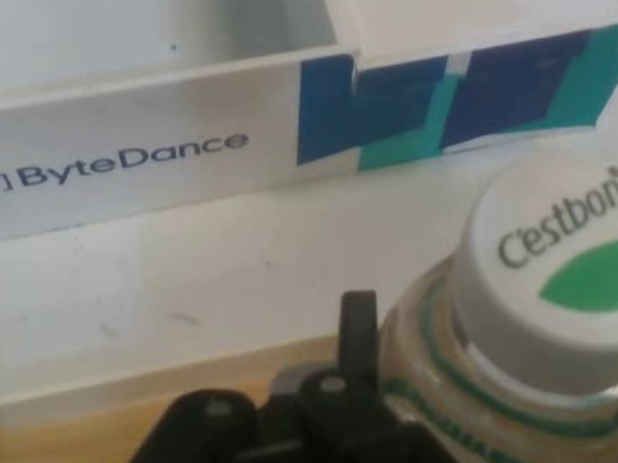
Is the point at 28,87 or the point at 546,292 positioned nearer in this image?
the point at 546,292

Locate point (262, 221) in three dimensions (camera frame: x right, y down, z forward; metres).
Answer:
(-0.017, -0.004, 0.354)

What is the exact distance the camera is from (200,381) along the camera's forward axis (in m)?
0.323

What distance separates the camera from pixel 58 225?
0.345 m

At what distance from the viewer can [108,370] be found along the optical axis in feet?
1.073

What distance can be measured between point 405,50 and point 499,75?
0.040 meters

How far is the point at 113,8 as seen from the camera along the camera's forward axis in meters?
0.390

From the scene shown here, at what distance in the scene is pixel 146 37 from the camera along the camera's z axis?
1.262ft

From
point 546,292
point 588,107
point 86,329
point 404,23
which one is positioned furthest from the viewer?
point 588,107

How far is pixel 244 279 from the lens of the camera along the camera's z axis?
13.54 inches

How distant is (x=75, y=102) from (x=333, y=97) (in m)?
0.082

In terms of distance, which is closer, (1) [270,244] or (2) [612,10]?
(2) [612,10]

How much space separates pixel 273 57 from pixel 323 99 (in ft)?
0.096

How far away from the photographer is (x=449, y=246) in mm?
354

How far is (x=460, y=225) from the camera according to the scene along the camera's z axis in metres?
0.358

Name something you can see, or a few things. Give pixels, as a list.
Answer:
- clear water bottle [578, 270]

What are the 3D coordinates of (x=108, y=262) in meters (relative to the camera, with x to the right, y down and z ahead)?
(-0.070, 0.011, 0.344)

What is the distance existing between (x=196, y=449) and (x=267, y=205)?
0.776ft
